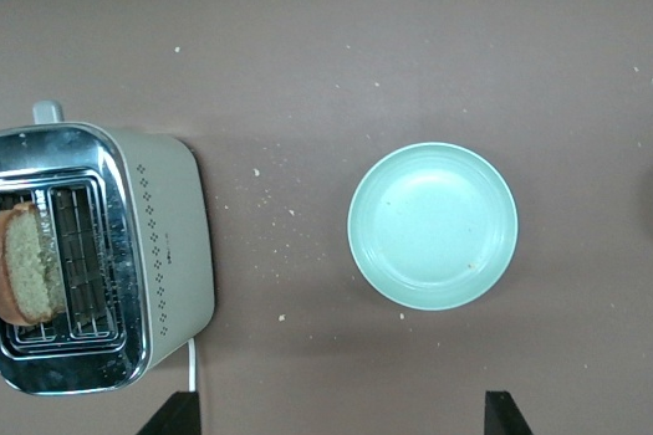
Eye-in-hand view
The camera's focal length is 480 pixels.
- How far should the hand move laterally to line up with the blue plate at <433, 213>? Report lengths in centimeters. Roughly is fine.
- right by 8 centimeters
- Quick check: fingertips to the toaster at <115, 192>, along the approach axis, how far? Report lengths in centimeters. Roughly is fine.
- approximately 26 centimeters
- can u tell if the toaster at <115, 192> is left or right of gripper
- left
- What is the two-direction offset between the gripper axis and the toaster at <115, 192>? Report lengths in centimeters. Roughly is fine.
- left by 22 centimeters, up by 6 centimeters
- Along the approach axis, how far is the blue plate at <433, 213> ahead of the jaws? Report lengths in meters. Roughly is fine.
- approximately 0.42 meters
